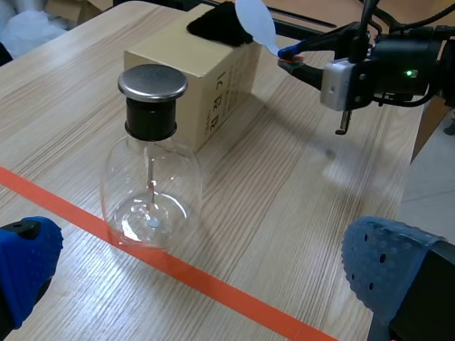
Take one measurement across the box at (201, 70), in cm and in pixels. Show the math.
Real span ≈ 13.2 cm
Endpoints: (168, 26), (232, 110)
Apparent span = √((232 - 168)² + (110 - 26)²) = 106 px
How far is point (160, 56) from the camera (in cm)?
37.0
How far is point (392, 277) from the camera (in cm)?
8.8
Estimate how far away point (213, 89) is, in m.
0.391
